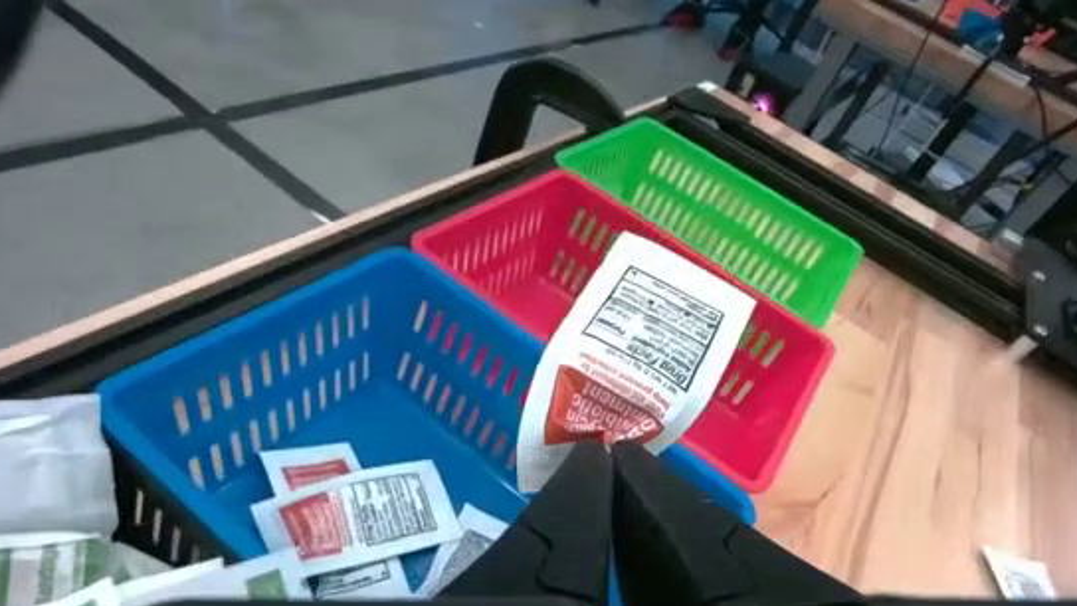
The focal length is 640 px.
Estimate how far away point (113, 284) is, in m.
1.303
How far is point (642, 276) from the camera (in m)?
0.128
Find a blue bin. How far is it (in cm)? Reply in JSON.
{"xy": [379, 363], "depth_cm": 24.5}
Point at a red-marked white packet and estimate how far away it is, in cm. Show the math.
Position in the image: (638, 353)
Opposite edges: (547, 344), (693, 421)
Span in the image = √((693 - 547)² + (421 - 344)²) = 165 px
Physical span ≈ 2.9 cm
Distance from the camera = focal length × physical span / span in the image = 640 × 2.9 / 165 = 11.2 cm
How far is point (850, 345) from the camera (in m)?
0.394
